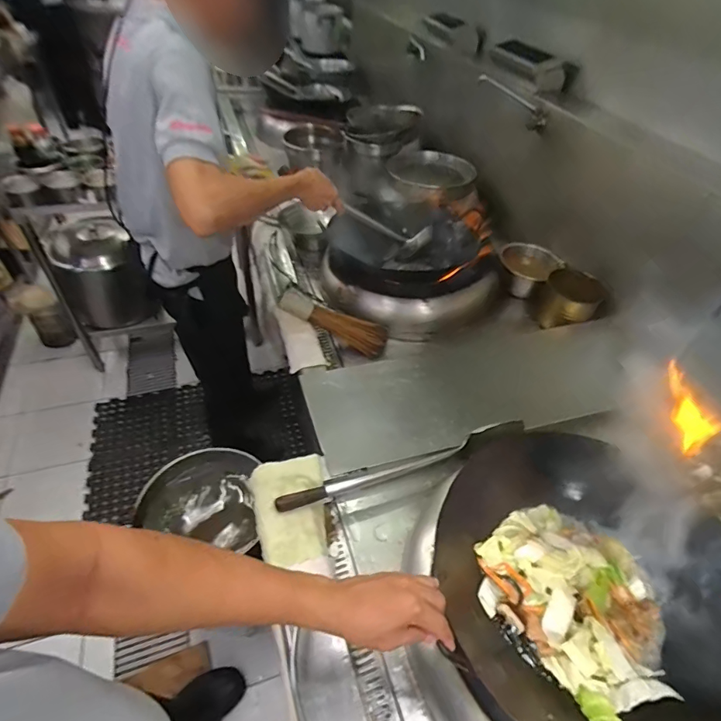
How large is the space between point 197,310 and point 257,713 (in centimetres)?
108.4

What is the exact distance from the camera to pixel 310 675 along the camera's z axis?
2.101ft

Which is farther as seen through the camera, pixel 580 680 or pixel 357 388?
pixel 357 388

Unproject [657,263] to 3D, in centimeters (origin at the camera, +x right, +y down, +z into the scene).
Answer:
(67.1, -22.0, 101.0)

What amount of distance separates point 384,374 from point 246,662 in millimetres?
944

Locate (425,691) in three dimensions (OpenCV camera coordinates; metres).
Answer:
(0.097, 0.494, 0.666)

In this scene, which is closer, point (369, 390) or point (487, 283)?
point (369, 390)

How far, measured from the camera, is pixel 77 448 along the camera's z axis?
1690 millimetres

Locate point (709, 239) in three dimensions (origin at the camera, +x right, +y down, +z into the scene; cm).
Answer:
(73.0, -25.3, 93.3)

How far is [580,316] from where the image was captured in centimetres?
120.3

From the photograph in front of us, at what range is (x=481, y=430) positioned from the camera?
34.32 inches

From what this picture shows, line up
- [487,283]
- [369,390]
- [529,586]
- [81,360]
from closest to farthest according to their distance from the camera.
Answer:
[529,586] < [369,390] < [487,283] < [81,360]

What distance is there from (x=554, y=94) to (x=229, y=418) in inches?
62.15

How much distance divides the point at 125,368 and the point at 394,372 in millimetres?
1491

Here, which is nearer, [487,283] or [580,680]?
[580,680]

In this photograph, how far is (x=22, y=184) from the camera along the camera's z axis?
1.537m

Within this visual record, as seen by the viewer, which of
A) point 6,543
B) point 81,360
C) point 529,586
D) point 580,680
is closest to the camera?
point 6,543

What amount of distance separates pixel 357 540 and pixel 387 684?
0.219 m

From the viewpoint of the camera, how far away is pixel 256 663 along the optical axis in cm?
127.7

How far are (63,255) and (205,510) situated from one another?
1.217 m

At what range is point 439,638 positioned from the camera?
19.52 inches

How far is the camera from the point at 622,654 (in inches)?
23.51

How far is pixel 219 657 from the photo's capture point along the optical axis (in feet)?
4.143
